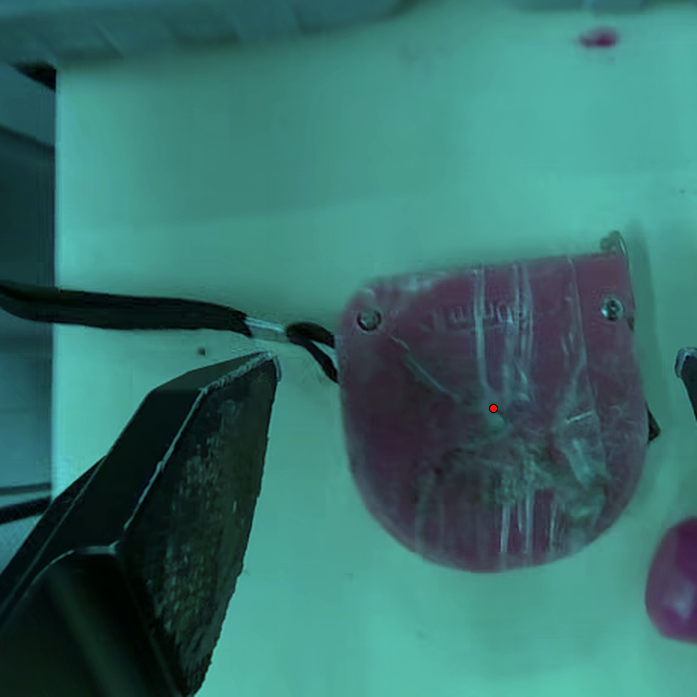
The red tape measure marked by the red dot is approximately 0.054 m in width.
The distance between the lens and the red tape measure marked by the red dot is 0.104 m.
